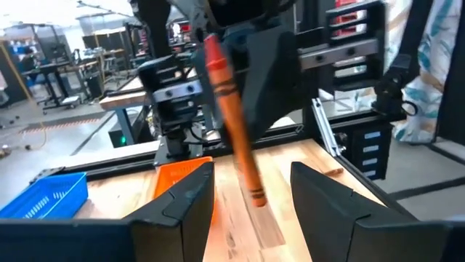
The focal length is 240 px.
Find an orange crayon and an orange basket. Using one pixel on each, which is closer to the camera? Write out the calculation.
Orange crayon: at (220, 73), depth ~ 10.4 cm
Orange basket: at (173, 172), depth ~ 50.4 cm
Depths: 10.4 < 50.4
Closer: orange crayon
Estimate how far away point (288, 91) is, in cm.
16.0
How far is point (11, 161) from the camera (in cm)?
291.8
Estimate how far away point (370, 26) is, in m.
0.153
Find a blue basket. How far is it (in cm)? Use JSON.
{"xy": [54, 188], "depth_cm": 53.2}
